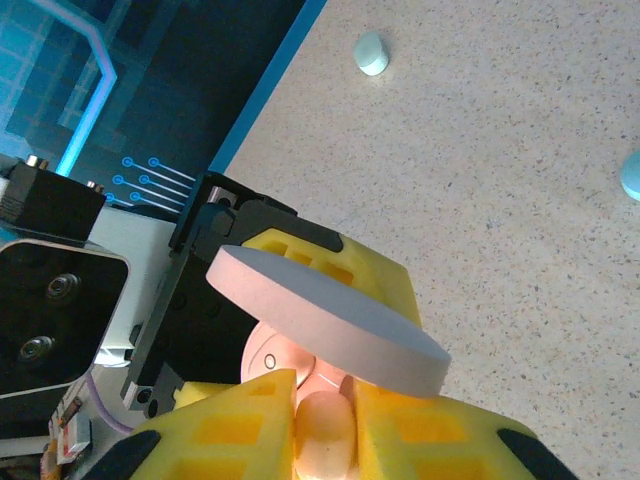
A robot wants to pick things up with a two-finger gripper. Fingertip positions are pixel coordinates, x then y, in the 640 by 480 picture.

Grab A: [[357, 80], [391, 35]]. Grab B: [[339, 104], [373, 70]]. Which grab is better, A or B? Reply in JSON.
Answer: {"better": "A", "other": "finger_hits_object"}

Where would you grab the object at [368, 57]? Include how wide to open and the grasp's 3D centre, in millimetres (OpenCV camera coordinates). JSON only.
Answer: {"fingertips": [[357, 76], [392, 39]], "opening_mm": 64, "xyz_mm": [72, -250, 524]}

